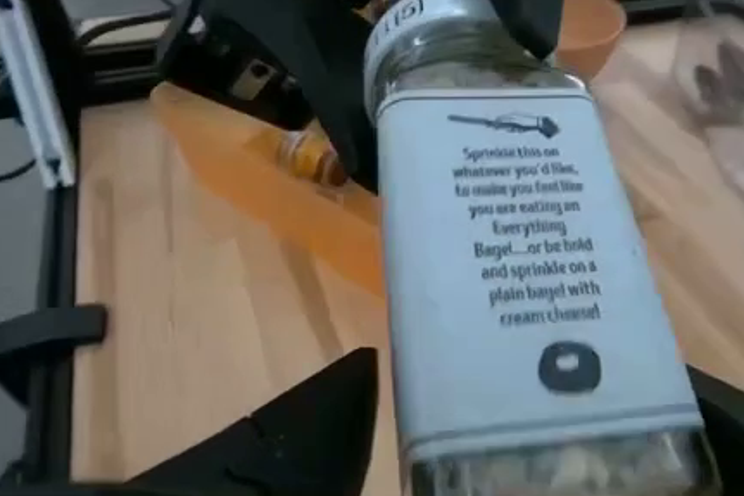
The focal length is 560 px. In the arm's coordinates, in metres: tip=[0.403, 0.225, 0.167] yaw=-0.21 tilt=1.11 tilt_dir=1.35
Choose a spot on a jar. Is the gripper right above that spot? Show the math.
Jar: at (554, 453)
Spot straight below the gripper: (508, 372)
Error right in the picture ~ 0.002 m
Error up in the picture ~ -0.029 m
Picture right, in the arm's axes = (cos(yaw), sin(yaw)) = (cos(-0.21), sin(-0.21)) = (0.978, -0.208)
Picture up, in the arm's axes = (-sin(yaw), cos(yaw)) = (0.208, 0.978)
Move = error right * picture right + error up * picture up = 0.002 * (0.978, -0.208) + (-0.029) * (0.208, 0.978) = (-0.004, -0.029) m
Target = tip + move = (0.403, 0.225) + (-0.004, -0.029) = (0.399, 0.196) m
Distance to move = sqrt((-0.004)**2 + (-0.029)**2) = 0.029 m
Lined up (within 0.02 m)? 0.029 >= 0.02, so no
